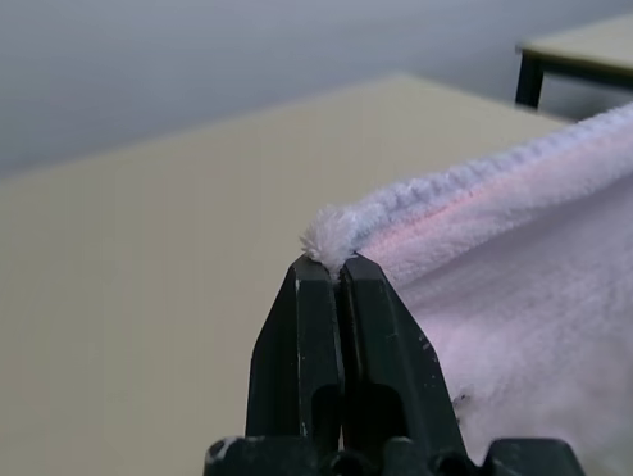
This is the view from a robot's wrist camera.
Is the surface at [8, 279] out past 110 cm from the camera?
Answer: No.
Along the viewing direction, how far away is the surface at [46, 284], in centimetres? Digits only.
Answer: 57.5
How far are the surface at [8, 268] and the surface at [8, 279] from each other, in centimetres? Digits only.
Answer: 2.5
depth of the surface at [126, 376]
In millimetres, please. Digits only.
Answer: 444
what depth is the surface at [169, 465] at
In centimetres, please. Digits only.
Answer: 36.7
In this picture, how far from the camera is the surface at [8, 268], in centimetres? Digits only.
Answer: 60.7
